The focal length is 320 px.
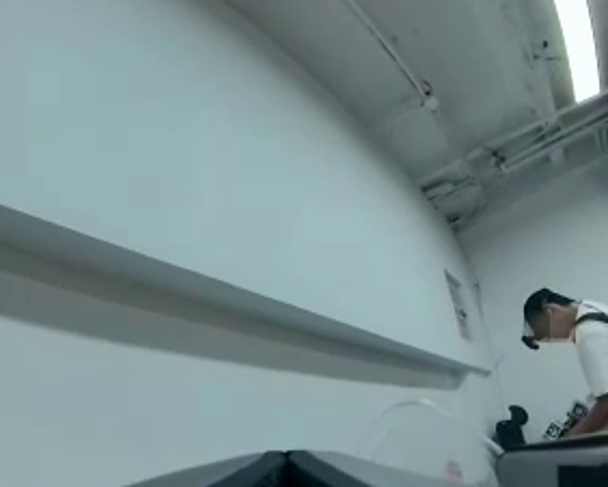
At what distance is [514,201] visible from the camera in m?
3.020

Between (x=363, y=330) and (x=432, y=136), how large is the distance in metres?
1.798

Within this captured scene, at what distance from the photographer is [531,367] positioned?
242.9cm

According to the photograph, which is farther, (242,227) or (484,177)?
(484,177)

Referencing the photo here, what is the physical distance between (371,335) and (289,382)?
15.76 inches

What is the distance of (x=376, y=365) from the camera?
143.9cm

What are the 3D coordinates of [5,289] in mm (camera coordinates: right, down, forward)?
(-604, 78, 502)

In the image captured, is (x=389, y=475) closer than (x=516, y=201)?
Yes

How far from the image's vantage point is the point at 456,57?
2.026 m

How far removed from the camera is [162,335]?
0.740 m

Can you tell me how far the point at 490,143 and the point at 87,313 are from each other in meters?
2.742

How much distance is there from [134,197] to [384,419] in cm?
133.0

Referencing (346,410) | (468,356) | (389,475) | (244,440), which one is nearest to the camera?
(389,475)

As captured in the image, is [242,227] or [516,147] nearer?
[242,227]

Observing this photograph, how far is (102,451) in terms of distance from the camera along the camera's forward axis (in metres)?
0.508

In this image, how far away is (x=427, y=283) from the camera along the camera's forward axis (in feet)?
6.387

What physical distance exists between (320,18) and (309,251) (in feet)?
4.585

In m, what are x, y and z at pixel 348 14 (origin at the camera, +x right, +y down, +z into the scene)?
(0.253, -1.247, 1.606)

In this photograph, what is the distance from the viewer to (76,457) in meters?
0.465

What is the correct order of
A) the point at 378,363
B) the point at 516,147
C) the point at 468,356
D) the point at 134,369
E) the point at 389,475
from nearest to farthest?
the point at 389,475 < the point at 134,369 < the point at 378,363 < the point at 468,356 < the point at 516,147

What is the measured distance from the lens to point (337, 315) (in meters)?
1.060

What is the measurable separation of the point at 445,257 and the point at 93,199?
2.532m

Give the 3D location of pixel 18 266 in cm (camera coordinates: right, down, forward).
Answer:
(-60.1, 3.2, 54.1)
